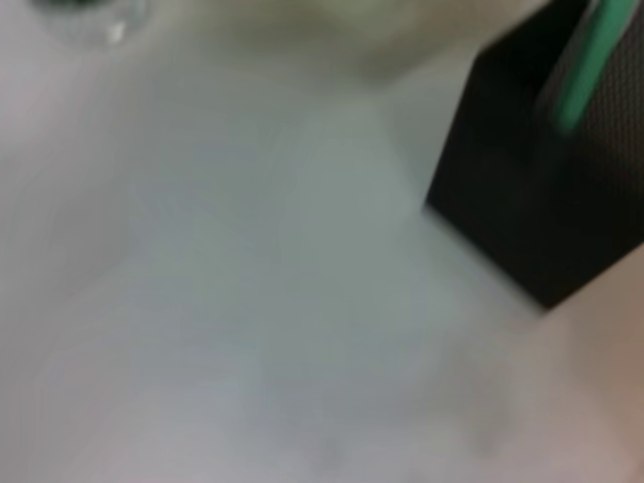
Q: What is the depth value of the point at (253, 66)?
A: 0.293 m
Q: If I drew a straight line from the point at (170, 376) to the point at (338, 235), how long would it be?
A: 0.090 m
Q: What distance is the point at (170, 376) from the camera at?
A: 0.243 m
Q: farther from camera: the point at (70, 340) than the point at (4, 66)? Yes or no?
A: No
